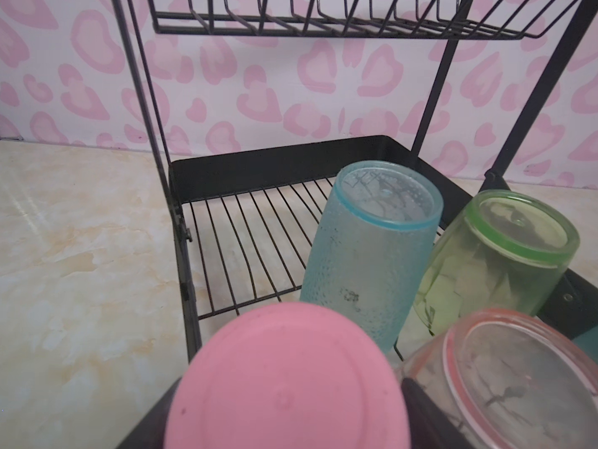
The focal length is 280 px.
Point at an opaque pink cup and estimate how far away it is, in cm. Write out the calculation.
Pixel: (287, 411)
Opposite edges: (175, 394), (401, 394)
Apparent size = 401 - 175 = 226 px
True size ~ 5.7 cm
Depth = focal length * true size / apparent size = 280 * 5.7 / 226 = 7.1 cm
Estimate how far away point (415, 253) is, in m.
0.14
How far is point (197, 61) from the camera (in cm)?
40.1
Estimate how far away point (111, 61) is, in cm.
40.5
